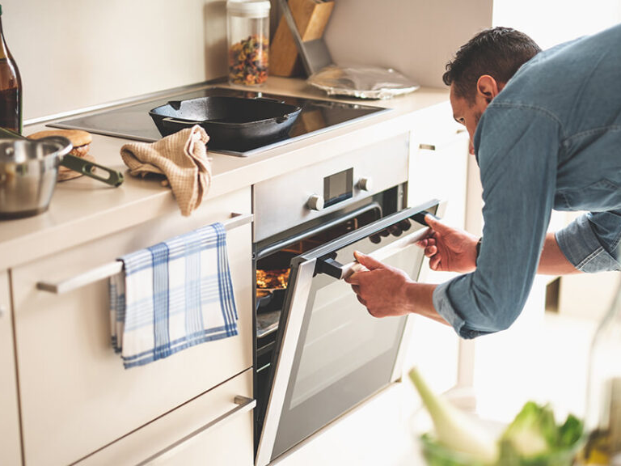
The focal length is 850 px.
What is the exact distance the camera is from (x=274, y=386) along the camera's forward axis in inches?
68.0

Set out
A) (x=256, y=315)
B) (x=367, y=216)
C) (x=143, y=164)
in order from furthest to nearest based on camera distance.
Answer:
(x=367, y=216)
(x=256, y=315)
(x=143, y=164)

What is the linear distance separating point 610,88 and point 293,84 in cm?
127

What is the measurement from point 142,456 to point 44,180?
54cm

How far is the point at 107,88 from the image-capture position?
6.74 feet

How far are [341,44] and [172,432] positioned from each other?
52.4 inches

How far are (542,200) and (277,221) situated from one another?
0.59 metres

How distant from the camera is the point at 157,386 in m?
1.48

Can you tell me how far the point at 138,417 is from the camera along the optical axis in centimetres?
146

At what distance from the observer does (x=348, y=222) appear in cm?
200

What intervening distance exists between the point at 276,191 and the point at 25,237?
577 mm

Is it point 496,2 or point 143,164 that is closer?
point 143,164

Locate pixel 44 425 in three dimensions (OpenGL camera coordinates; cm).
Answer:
(-40, -29, -130)

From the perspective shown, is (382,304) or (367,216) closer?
(382,304)

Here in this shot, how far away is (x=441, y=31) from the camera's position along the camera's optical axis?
226cm

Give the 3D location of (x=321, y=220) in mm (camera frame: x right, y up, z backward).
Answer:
(24, 27, -1840)

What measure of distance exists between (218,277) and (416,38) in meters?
1.10

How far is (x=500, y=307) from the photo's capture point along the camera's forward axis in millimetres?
1272

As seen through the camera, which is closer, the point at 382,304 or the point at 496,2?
the point at 382,304

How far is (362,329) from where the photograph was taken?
6.49 feet

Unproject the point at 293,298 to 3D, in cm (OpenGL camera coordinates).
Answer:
(-3, -12, -163)

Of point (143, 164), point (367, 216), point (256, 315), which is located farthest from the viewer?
point (367, 216)

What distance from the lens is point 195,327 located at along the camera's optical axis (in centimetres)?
147
